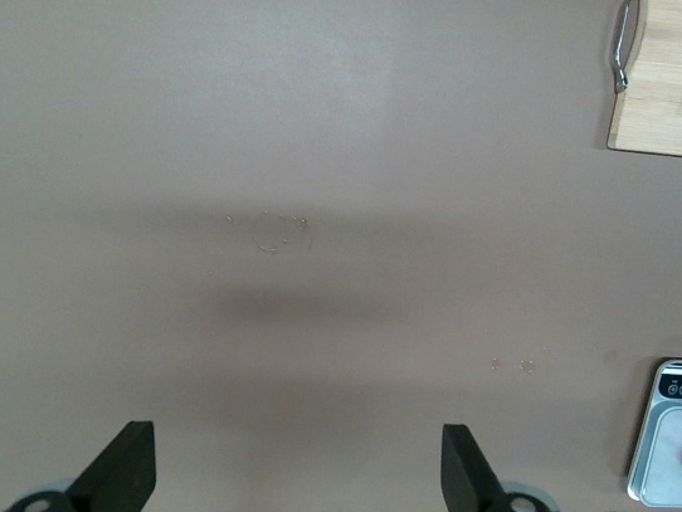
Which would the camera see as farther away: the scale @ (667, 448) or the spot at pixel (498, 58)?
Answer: scale @ (667, 448)
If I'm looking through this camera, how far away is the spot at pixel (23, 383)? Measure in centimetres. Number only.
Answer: 56.6
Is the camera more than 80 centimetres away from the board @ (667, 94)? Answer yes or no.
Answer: no
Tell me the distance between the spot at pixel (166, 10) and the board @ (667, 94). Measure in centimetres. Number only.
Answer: 53.2
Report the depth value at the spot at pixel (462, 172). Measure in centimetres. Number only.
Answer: 54.1
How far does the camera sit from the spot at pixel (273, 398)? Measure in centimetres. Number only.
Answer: 59.5
